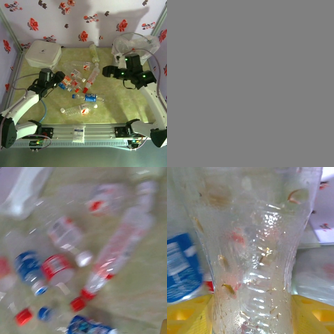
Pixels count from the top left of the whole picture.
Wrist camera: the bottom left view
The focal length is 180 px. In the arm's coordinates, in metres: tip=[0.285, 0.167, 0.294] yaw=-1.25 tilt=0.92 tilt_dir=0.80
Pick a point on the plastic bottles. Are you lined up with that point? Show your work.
Plastic bottles: at (63, 263)
Where the gripper would land if lowered vertically: (158, 325)
Offset right in the picture ~ -0.166 m
Offset up in the picture ~ 0.131 m
Picture right, in the arm's axes = (cos(yaw), sin(yaw)) = (cos(-1.25), sin(-1.25)) = (0.315, -0.949)
Picture up, in the arm's axes = (-sin(yaw), cos(yaw)) = (0.949, 0.315)
Move = offset right * picture right + offset up * picture up = -0.166 * (0.315, -0.949) + 0.131 * (0.949, 0.315) = (0.072, 0.199) m
Target = tip + move = (0.285, 0.167) + (0.072, 0.199) = (0.357, 0.366) m
Length of the move = sqrt(0.072**2 + 0.199**2) = 0.212 m
Lined up (within 0.02 m)? 0.212 >= 0.02, so no
